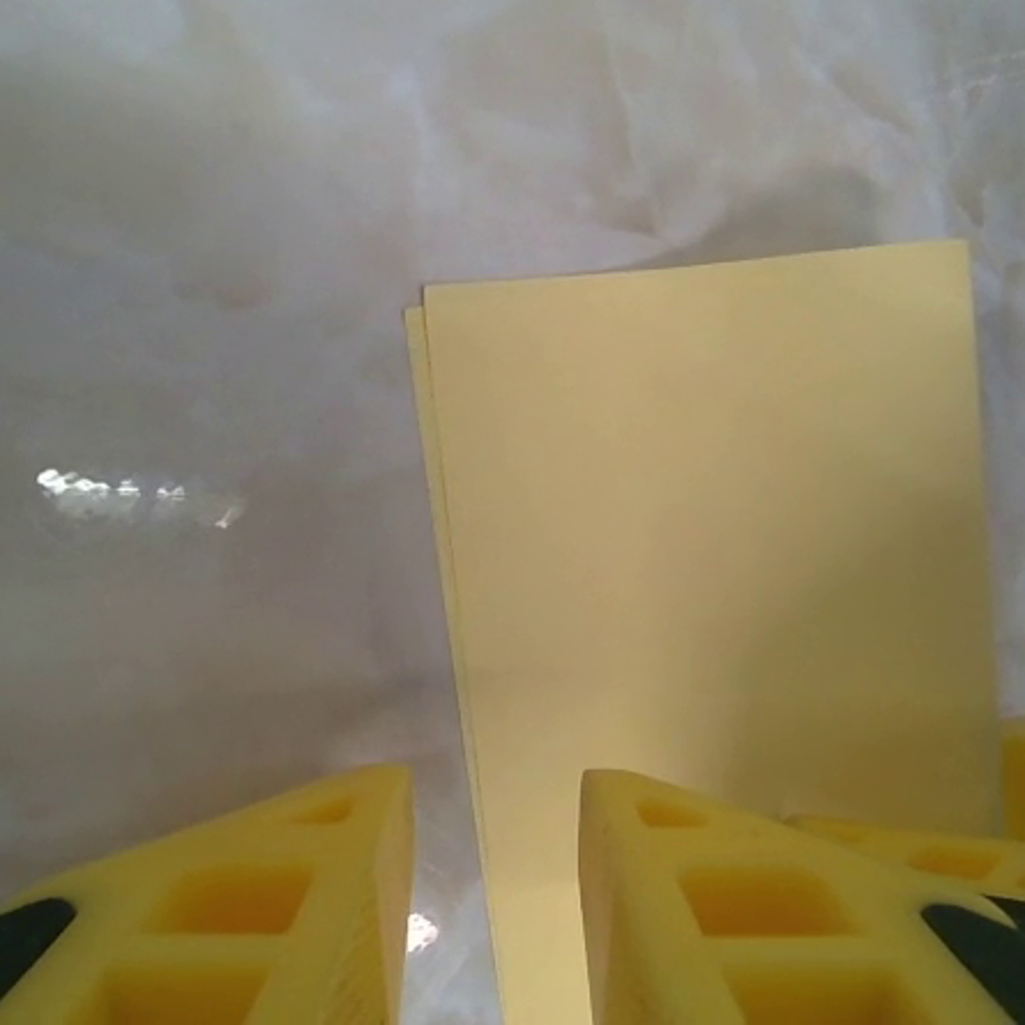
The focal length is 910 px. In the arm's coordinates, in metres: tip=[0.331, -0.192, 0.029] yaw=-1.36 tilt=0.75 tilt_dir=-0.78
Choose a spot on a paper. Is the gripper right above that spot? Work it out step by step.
Paper: pixel (708, 473)
Spot straight below the gripper: (412, 761)
Error right in the image ≈ 0.046 m
Error up in the image ≈ 0.032 m
Image right, in the arm's axes = (cos(yaw), sin(yaw)) = (cos(-1.36), sin(-1.36)) = (0.209, -0.978)
Image up, in the arm's axes = (-sin(yaw), cos(yaw)) = (0.978, 0.209)
Move = error right × image right + error up × image up = 0.046 × (0.209, -0.978) + 0.032 × (0.978, 0.209) = (0.041, -0.038) m
New position = tip + move = (0.331, -0.192) + (0.041, -0.038) = (0.372, -0.230) m
Distance to move = √(0.041² + (-0.038)²) = 0.056 m
Lined up (within 0.02 m)? 0.056 ≥ 0.02, so no
